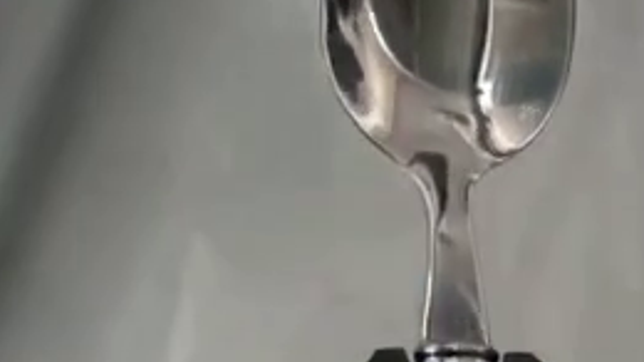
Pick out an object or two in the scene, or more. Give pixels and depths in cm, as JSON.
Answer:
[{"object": "small silver-bowled spoon", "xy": [447, 18], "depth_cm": 11.2}]

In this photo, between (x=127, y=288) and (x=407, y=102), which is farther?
(x=127, y=288)

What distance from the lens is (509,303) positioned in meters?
0.21

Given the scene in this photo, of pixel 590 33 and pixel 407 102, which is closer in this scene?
pixel 407 102

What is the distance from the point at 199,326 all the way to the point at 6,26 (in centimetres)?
13.2

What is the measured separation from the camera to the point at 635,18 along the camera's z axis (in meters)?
0.30

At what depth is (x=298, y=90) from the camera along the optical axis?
0.26 meters

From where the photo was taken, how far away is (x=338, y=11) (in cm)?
11.3

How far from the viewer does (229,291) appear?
21.2 centimetres

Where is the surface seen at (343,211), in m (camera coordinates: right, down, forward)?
(0.006, 0.009, 0.231)

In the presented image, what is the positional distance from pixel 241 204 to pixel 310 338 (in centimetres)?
4.7

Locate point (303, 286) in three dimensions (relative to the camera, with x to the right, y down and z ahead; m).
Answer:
(-0.005, 0.028, 0.214)

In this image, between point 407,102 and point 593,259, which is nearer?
point 407,102

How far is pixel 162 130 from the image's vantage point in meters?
0.25

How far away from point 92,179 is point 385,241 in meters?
0.09

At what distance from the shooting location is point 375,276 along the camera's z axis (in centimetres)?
21.7

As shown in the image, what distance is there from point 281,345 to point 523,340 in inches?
2.51

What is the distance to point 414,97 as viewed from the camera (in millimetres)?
108
